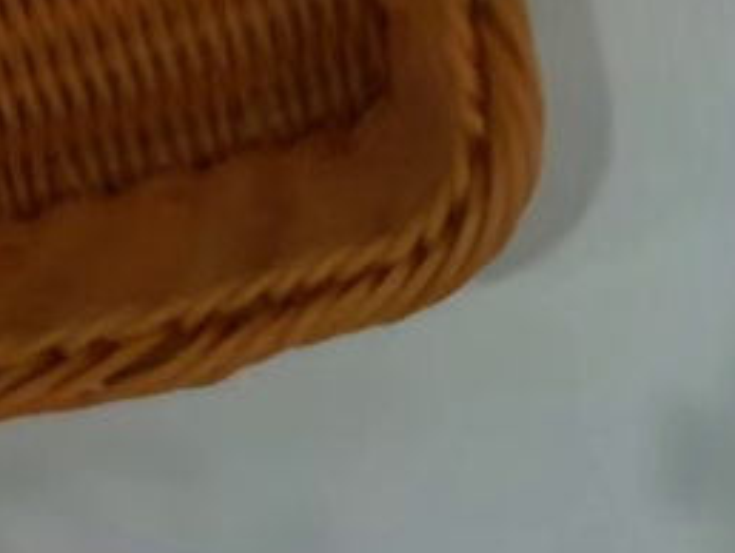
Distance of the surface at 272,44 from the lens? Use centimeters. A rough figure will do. 38
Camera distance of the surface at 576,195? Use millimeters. 375
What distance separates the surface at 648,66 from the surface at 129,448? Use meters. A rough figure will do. 0.15
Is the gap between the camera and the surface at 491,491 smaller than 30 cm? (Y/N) N
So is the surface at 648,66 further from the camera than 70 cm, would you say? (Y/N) N
